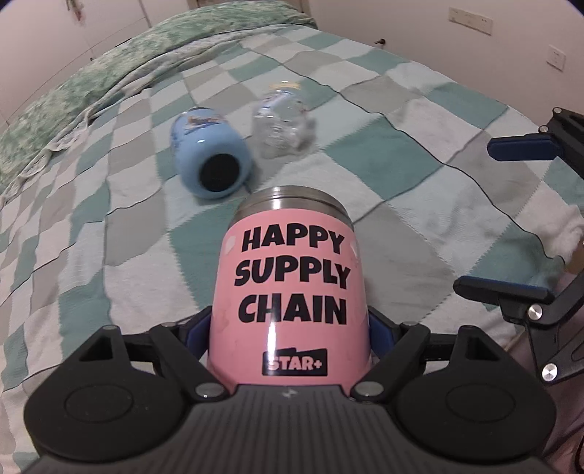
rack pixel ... Not found.
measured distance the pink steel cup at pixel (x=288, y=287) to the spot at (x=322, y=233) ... 0.03 metres.
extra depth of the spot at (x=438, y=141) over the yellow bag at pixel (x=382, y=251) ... Not in frame.
